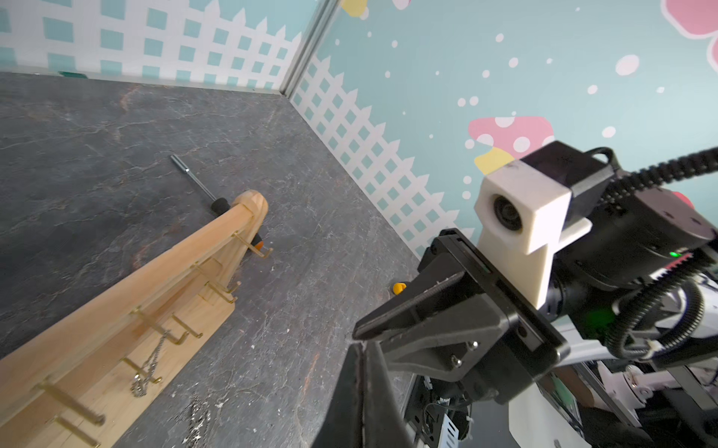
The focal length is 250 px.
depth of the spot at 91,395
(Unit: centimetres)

about 22.0 centimetres

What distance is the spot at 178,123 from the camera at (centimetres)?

about 45.6 centimetres

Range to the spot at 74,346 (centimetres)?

about 11.9 centimetres

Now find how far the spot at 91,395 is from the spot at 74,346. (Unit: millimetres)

about 169 millimetres

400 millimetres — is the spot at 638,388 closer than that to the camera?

no

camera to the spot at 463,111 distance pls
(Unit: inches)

about 24.0 inches

